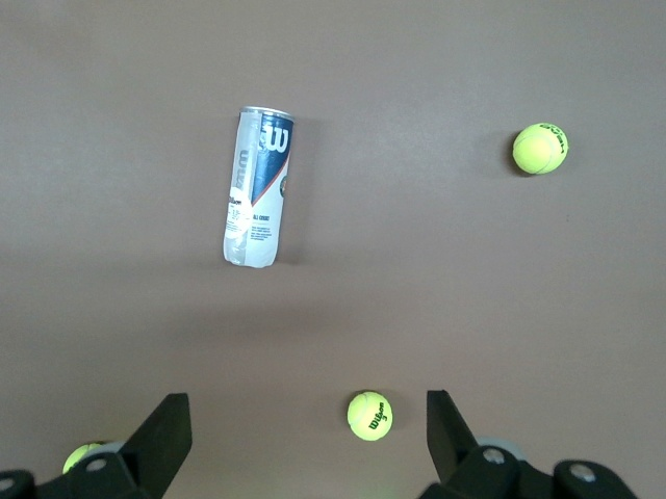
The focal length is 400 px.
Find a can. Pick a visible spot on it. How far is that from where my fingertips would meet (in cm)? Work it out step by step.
Where the fingertips would meet: at (309, 397), depth ≈ 16.4 cm
Can: at (257, 189), depth ≈ 52.8 cm
Ahead = object depth − fingertip depth = 52.8 − 16.4 = 36.4 cm
Right of the fingertips ≈ -9.1 cm
Down from the fingertips ≈ -14.0 cm
Distance = √(ahead² + right² + down²) = √(36.4² + (-9.1)² + (-14.0)²) = 40.0 cm
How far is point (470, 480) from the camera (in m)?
0.10
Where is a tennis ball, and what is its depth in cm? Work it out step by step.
Location: (542, 145)
Edge pixels: (540, 123), (540, 174)
Apparent span = 174 − 123 = 51 px
Physical span ≈ 6.6 cm
Depth = focal length × physical span ÷ apparent span = 400 × 6.6 ÷ 51 = 51.8 cm
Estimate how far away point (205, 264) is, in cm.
62.2
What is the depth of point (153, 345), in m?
0.65
